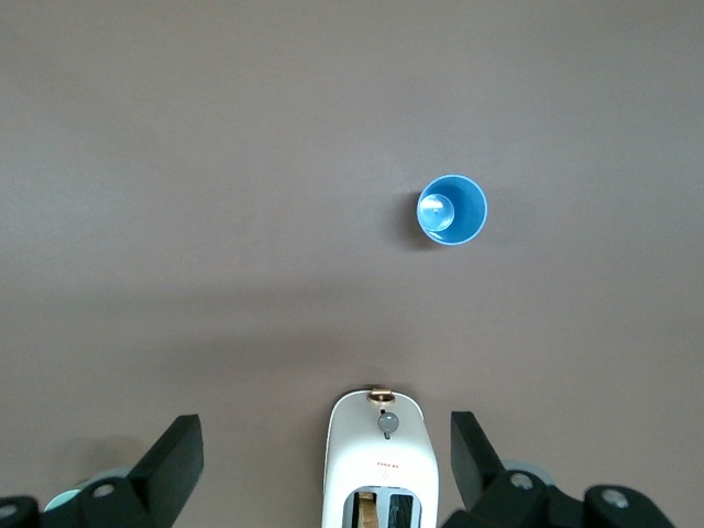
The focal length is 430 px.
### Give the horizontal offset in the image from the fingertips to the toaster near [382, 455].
Right by 4.4cm

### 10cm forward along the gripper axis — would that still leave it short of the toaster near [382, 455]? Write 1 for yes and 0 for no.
1

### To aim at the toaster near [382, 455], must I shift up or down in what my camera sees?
Down

